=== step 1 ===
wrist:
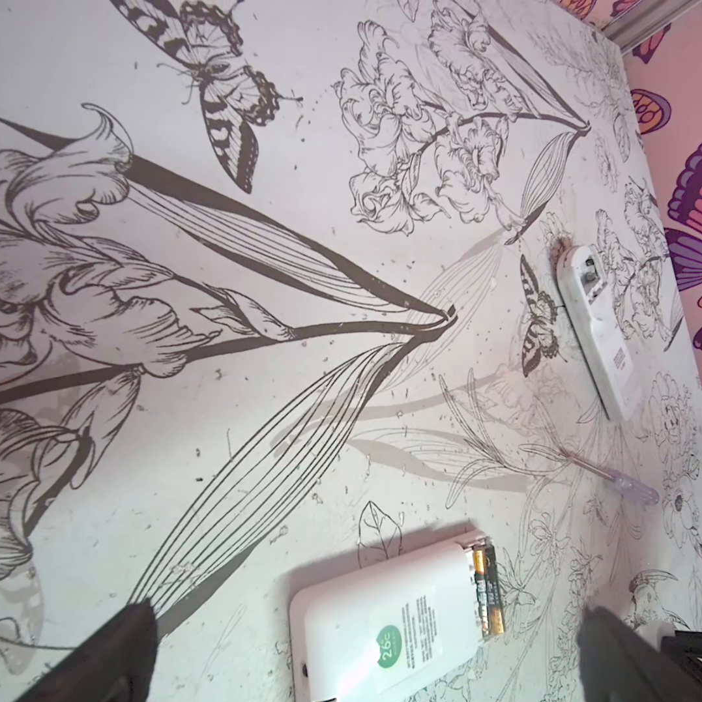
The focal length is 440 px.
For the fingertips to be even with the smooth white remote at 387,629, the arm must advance 6.6 centimeters.
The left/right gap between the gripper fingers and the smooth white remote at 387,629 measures 1.1 centimeters to the right.
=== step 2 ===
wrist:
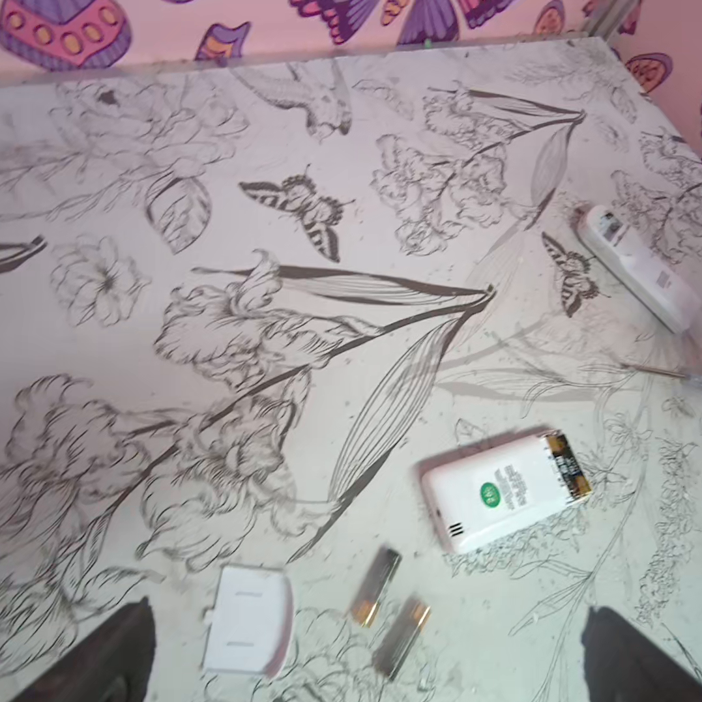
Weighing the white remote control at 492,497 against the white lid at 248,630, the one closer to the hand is the white lid.
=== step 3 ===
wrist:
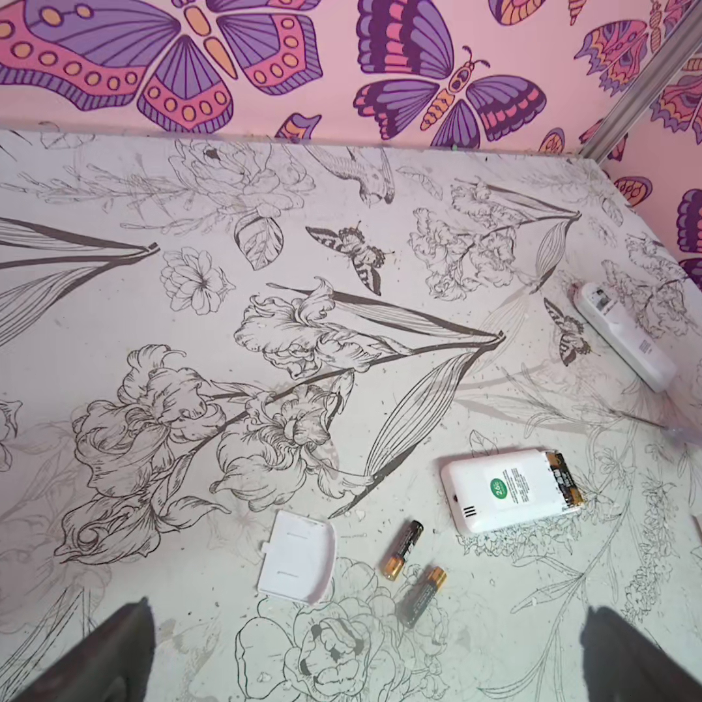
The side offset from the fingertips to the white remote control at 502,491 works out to 11.2 centimeters to the right.
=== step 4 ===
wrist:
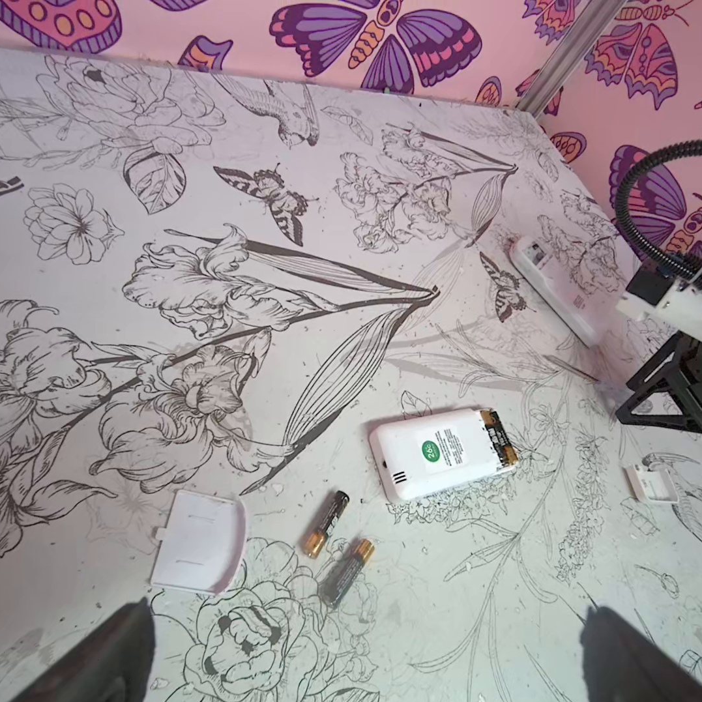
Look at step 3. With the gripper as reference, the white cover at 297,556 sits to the left.
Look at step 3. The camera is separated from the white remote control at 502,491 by 34.8 centimeters.
